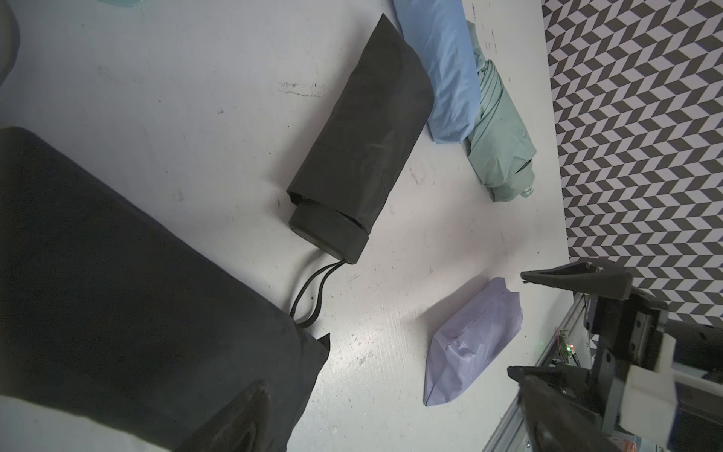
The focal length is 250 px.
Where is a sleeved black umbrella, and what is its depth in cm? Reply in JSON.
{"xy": [359, 128], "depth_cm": 18.0}
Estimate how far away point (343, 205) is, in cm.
16.7
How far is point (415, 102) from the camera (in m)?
0.21
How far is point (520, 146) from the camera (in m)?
0.31
